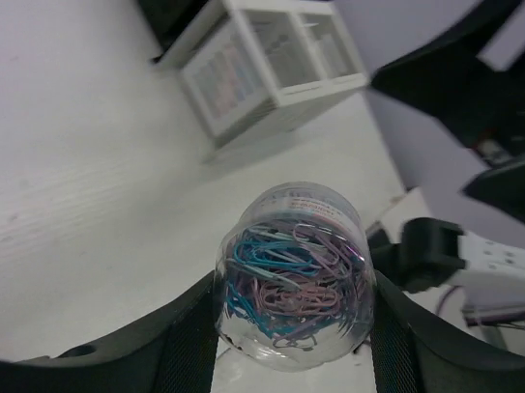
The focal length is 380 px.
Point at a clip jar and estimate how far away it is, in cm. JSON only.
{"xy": [293, 280], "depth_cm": 12.2}
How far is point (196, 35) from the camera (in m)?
0.363
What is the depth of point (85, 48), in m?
0.325
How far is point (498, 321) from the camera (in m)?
0.750
